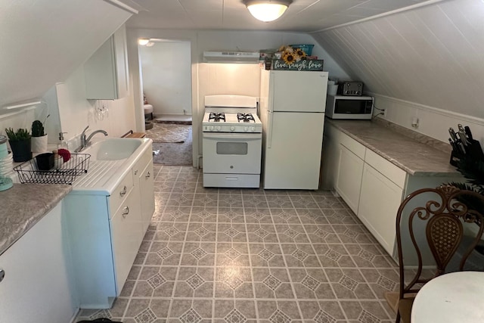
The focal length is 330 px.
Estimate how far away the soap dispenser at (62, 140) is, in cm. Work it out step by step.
Edge pixels: (63, 131), (63, 148)
Real size across the view ≈ 12.7 cm
Apparent size = 148 - 131 = 17 px
Distance = focal length * real size / apparent size = 330 * 12.7 / 17 = 246.5 cm
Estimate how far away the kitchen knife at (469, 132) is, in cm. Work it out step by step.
Edge pixels: (466, 125), (471, 141)
Real size across the view ≈ 12.0 cm
Apparent size = sqrt((471 - 466)^2 + (141 - 125)^2) = 17 px
Distance = focal length * real size / apparent size = 330 * 12.0 / 17 = 232.9 cm
